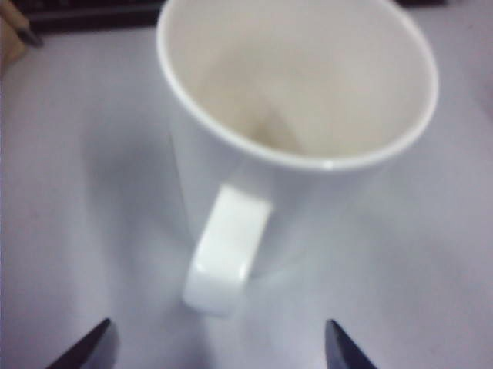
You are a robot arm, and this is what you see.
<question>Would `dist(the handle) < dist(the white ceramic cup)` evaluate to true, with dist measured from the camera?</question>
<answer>yes</answer>
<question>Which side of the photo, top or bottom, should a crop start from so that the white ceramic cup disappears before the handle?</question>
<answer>top</answer>
